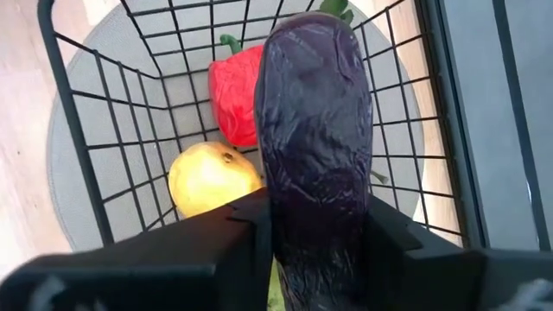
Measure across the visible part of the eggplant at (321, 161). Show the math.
Physical size ≈ 3.3 cm
Opposite edges: (263, 161), (371, 161)
Size in pixels = 371 - 263 = 108 px
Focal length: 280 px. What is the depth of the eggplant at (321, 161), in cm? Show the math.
Depth = focal length · physical size / size in pixels = 280 · 3.3 / 108 = 8.6 cm
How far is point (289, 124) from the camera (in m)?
0.079
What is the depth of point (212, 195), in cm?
21.0
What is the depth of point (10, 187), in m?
0.237
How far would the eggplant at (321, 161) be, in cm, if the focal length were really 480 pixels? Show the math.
Depth = focal length · physical size / size in pixels = 480 · 3.3 / 108 = 14.7 cm
